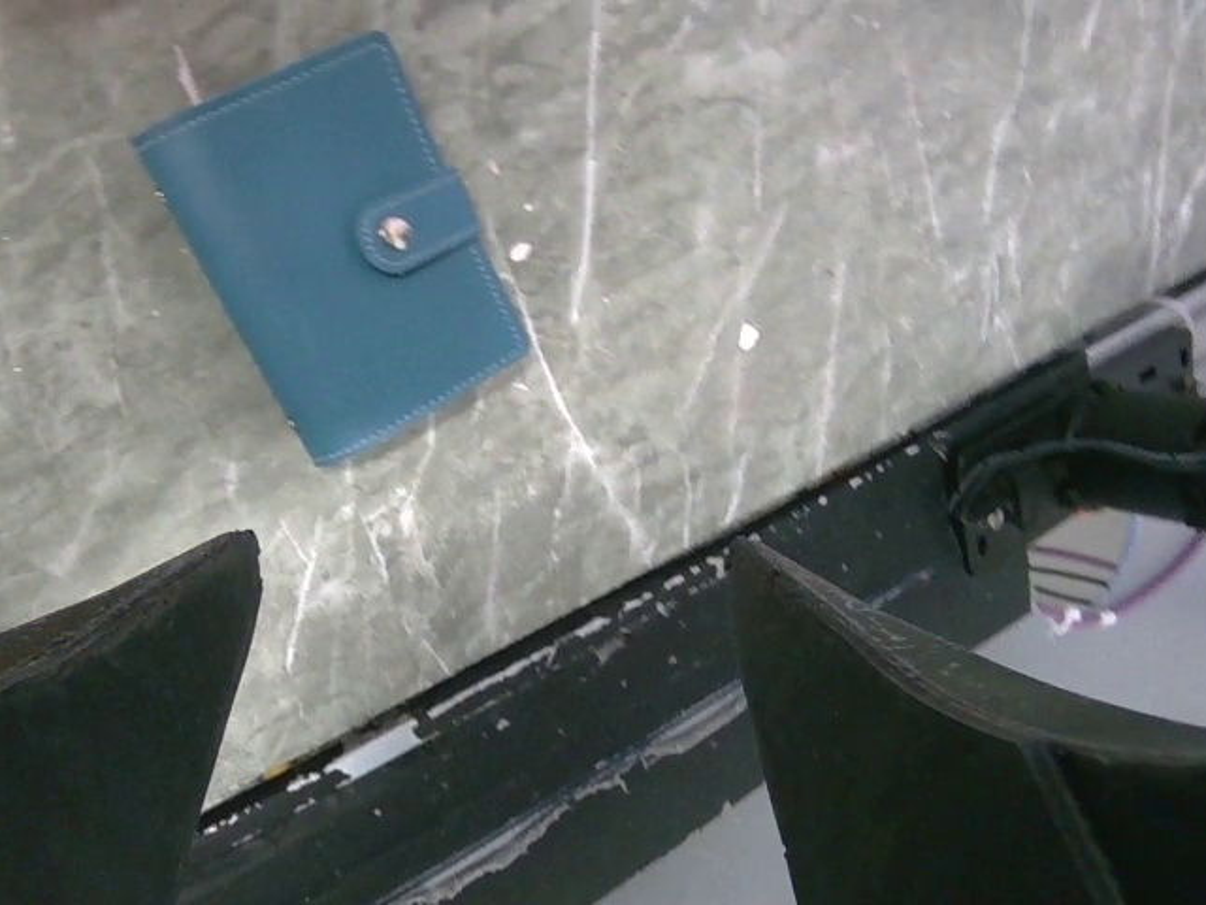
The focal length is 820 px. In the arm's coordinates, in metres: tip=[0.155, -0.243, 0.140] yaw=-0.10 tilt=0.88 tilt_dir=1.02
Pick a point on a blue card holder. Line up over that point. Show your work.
Blue card holder: at (311, 189)
Spot straight below the gripper: (319, 468)
Gap right in the image ~ -0.006 m
Gap up in the image ~ 0.082 m
Image right, in the arm's axes = (cos(yaw), sin(yaw)) = (cos(-0.10), sin(-0.10)) = (0.995, -0.100)
Image up, in the arm's axes = (-sin(yaw), cos(yaw)) = (0.100, 0.995)
Move = gap right * image right + gap up * image up = -0.006 * (0.995, -0.100) + 0.082 * (0.100, 0.995) = (0.002, 0.082) m
Goal = tip + move = (0.155, -0.243) + (0.002, 0.082) = (0.157, -0.161) m
Length of the move = sqrt(0.002**2 + 0.082**2) = 0.082 m
Lined up already (within 0.02 m)? 0.082 >= 0.02, so no
